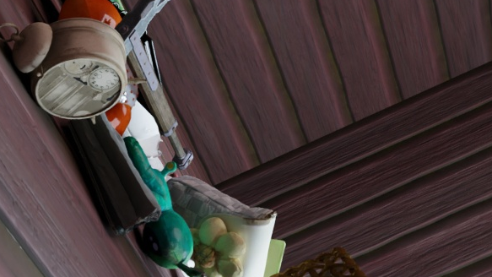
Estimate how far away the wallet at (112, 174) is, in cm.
78.6
